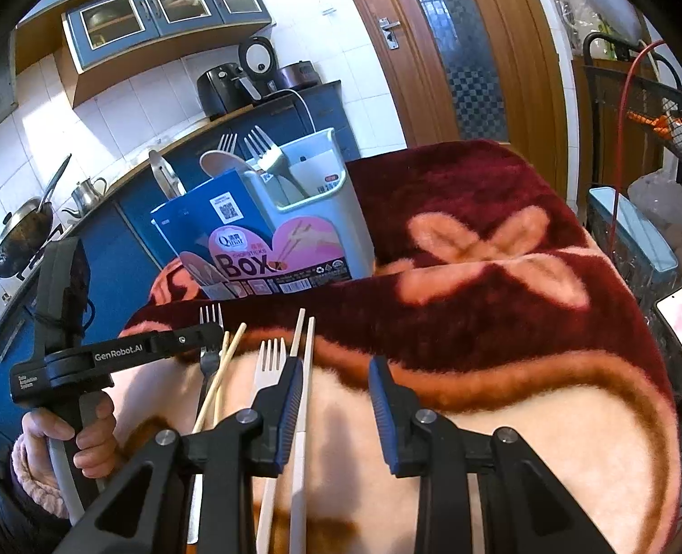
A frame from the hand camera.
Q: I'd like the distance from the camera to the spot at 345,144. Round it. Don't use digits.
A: one hundred thirty-nine centimetres
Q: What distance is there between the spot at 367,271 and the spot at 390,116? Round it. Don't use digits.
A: one hundred thirty-seven centimetres
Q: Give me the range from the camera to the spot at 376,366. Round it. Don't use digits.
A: eleven centimetres
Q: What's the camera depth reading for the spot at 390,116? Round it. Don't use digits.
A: one hundred twenty-eight centimetres
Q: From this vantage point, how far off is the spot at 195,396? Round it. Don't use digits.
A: eighteen centimetres
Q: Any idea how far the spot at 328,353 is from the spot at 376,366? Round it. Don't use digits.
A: seven centimetres
